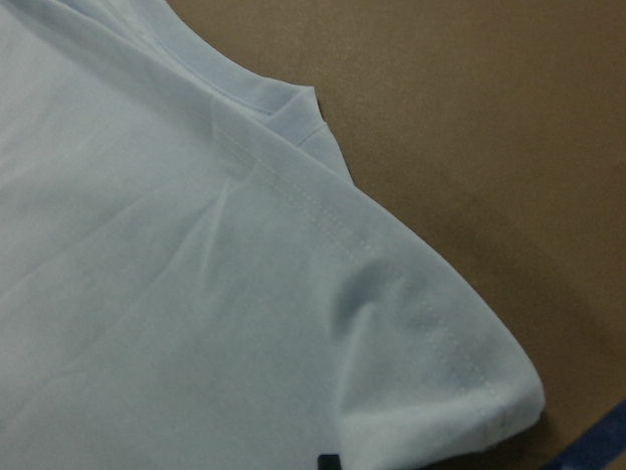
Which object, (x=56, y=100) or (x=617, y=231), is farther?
(x=56, y=100)

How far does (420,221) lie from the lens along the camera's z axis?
6.80 inches

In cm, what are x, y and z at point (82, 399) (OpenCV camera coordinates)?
(-9.5, 6.7, 19.2)

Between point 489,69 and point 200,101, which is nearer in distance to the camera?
point 489,69

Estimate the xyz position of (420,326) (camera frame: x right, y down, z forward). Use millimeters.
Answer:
(36, 31, 157)

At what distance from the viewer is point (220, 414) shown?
0.172 m

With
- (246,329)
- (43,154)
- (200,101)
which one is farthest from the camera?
(43,154)

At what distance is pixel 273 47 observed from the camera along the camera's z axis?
0.216 metres

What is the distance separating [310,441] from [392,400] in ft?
0.106

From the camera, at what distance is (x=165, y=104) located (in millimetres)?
224

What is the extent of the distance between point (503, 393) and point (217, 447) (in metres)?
0.101

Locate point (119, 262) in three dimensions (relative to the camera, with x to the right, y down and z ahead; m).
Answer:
(-0.086, 0.012, 0.205)

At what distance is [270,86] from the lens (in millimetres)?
209

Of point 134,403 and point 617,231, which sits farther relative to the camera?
point 134,403

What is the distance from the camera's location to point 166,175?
0.211 metres

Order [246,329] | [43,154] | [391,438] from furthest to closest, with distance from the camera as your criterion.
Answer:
[43,154] → [246,329] → [391,438]

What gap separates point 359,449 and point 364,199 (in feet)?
0.284

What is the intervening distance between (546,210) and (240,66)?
0.147m

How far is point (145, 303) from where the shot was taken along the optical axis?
0.642ft

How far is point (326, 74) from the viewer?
0.667ft

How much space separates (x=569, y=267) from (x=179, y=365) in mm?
146

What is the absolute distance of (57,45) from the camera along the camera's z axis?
25.6 cm

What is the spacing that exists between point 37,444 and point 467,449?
17.0 centimetres
